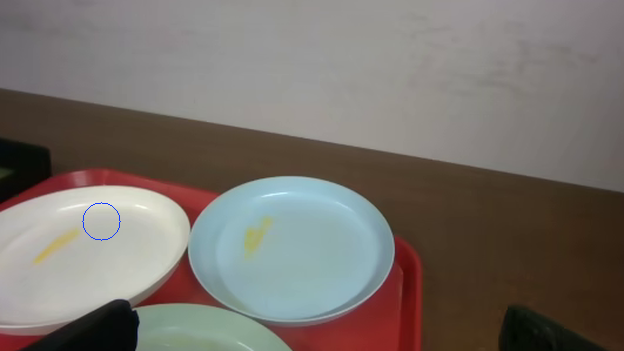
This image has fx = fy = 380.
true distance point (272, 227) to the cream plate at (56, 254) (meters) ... 0.195
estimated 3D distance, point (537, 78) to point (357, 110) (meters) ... 0.254
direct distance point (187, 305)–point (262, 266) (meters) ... 0.080
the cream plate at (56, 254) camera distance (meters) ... 0.339
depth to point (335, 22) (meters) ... 0.550
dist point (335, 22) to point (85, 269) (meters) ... 0.439
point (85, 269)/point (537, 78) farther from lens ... point (537, 78)
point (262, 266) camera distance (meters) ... 0.343
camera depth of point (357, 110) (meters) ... 0.600
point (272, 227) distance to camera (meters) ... 0.385
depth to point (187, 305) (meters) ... 0.281
